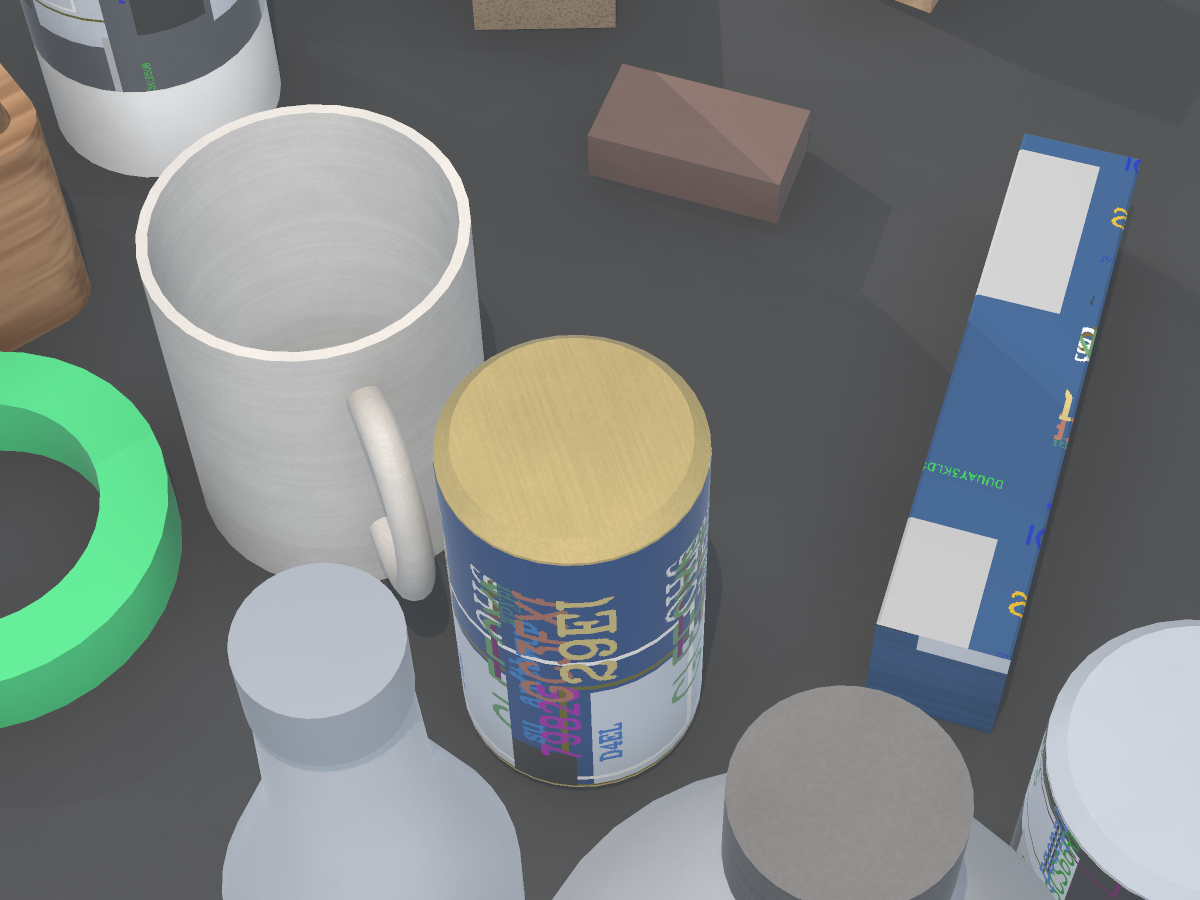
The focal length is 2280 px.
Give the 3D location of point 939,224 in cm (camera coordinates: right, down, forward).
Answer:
(10.9, -7.2, 73.2)

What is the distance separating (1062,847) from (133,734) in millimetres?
264

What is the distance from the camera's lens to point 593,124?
2.406ft

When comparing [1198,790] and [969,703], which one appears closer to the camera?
[1198,790]

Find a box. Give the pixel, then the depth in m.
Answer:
[1002,435], 0.633 m

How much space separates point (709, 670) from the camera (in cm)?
64.0

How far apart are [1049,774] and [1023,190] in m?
0.236

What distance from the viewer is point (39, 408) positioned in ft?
2.185

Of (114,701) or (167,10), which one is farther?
(167,10)

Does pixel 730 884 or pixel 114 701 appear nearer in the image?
pixel 730 884

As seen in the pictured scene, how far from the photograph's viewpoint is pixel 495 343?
0.707 meters

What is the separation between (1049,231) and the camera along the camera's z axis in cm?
67.4

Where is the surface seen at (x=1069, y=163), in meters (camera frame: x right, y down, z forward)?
(0.142, -0.086, 0.689)

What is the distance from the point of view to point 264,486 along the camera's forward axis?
2.035 feet

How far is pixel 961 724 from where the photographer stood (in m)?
0.628

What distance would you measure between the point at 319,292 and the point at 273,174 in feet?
0.181

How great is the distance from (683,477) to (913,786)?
0.257m

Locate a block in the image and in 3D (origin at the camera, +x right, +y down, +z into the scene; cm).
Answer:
[698, 143], at (3.1, -9.8, 72.8)

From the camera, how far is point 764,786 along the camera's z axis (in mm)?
277
